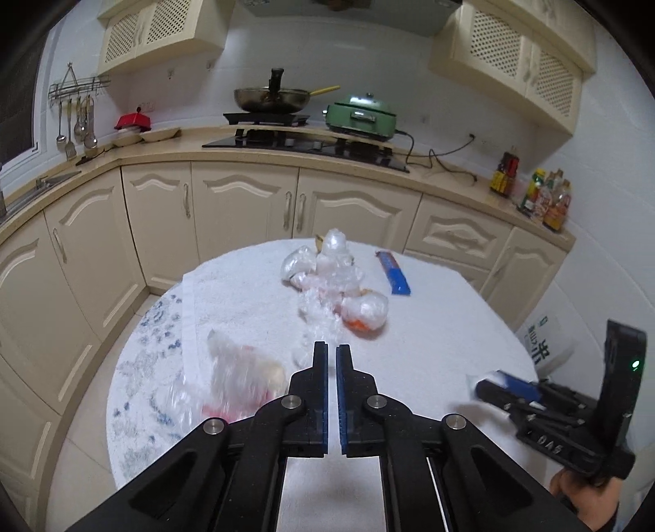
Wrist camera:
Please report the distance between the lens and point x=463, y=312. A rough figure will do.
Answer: That's 36 cm.
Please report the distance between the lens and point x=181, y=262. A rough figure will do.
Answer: That's 99 cm.
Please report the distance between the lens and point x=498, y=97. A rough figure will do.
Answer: That's 83 cm.
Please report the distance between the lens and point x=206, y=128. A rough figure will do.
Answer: That's 109 cm.
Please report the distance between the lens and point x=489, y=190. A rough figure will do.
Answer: That's 100 cm.
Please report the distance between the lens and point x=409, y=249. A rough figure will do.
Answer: That's 87 cm.
